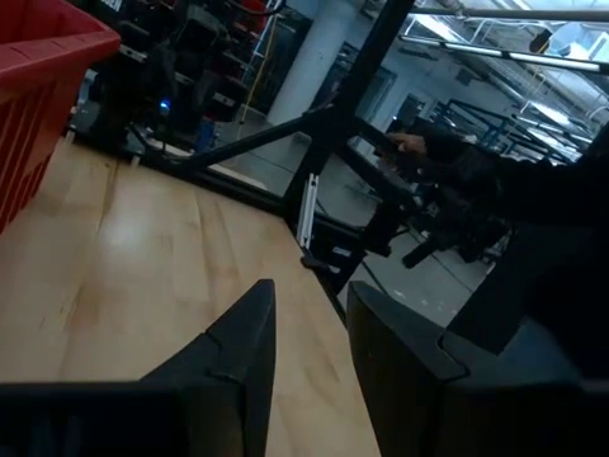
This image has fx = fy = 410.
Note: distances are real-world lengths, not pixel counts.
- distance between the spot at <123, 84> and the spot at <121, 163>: 13.1 cm
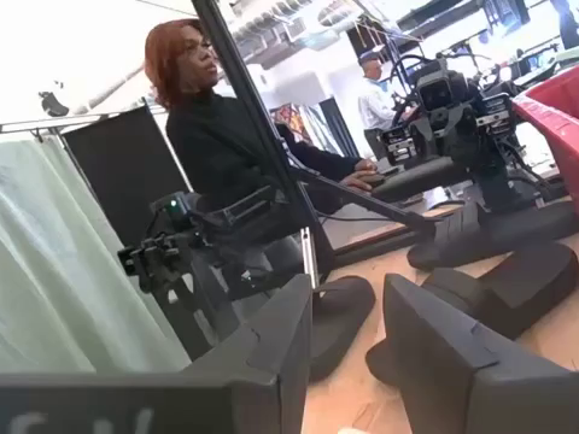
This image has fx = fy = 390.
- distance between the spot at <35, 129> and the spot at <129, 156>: 47.3 cm
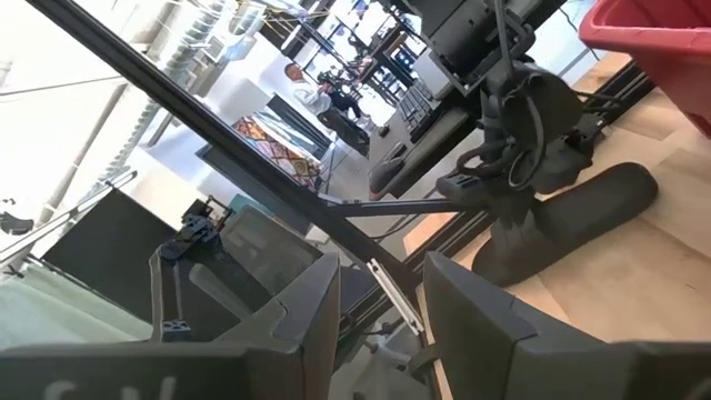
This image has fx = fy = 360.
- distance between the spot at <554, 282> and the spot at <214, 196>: 492.6 cm
